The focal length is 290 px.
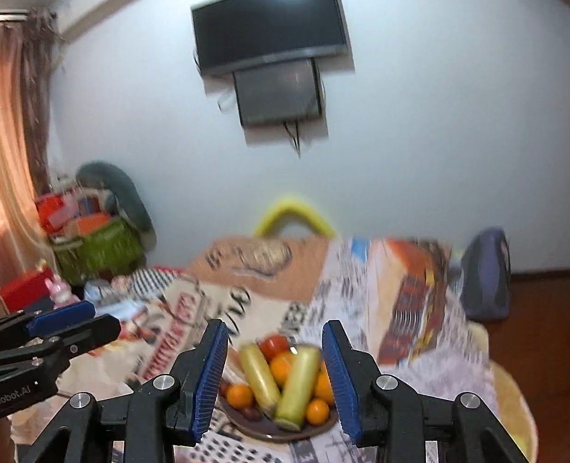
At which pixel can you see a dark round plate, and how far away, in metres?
(275, 434), 0.289 metres

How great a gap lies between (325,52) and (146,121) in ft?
3.46

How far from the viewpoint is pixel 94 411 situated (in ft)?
0.18

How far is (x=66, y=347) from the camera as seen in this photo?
0.12 metres

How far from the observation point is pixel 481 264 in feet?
3.81

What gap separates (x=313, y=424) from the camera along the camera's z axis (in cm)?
30.0

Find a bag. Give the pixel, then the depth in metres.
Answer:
(485,271), 1.136 metres

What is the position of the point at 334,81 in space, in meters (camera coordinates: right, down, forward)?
(0.238, -0.718, 1.218)

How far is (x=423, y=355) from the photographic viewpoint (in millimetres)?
392

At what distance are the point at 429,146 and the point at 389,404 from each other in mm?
1428

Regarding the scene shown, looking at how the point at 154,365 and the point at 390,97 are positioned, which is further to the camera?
the point at 390,97

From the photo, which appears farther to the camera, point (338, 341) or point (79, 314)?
point (79, 314)

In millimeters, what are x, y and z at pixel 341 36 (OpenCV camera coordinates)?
(262, -893, 1070)

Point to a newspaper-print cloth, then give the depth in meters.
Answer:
[411, 286], 0.547 meters

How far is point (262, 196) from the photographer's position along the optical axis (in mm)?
1494

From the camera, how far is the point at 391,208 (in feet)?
4.54

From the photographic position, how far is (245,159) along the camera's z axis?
143.9 cm

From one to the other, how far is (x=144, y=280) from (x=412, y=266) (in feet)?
3.03

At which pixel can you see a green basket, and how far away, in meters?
[95,243], 1.327 meters

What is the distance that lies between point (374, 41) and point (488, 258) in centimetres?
116.6

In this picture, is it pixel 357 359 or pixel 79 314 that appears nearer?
pixel 357 359
